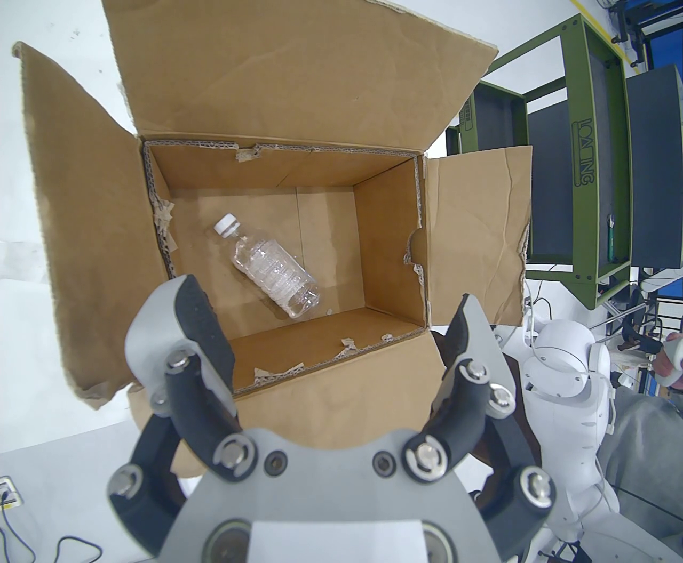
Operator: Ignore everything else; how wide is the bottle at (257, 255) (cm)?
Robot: 6.5 cm
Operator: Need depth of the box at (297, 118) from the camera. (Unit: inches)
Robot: 8.8 in
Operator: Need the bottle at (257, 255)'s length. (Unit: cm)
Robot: 18.6 cm
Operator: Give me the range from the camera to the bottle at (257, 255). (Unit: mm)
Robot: 365 mm
